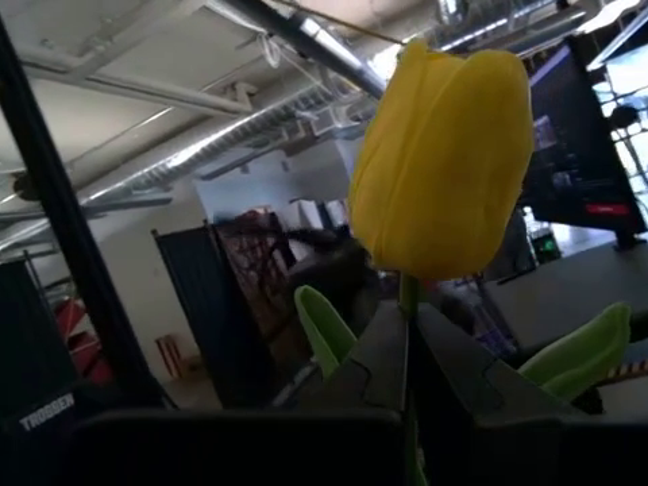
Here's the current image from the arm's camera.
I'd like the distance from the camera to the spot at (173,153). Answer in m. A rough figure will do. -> Somewhere near 5.0m.
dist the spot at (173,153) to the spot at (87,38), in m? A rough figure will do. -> My estimate is 2.1m.
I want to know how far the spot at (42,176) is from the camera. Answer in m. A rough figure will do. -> Maybe 0.6m.
